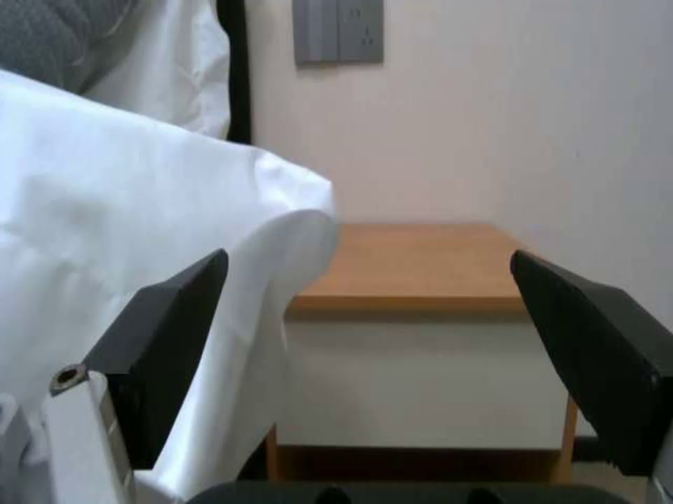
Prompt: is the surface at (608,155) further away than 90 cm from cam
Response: no

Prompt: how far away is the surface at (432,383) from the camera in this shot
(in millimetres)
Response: ~397 mm

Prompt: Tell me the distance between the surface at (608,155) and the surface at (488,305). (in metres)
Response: ~0.493 m

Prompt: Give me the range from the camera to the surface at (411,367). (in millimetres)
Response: ~394 mm

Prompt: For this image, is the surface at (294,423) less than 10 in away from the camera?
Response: no

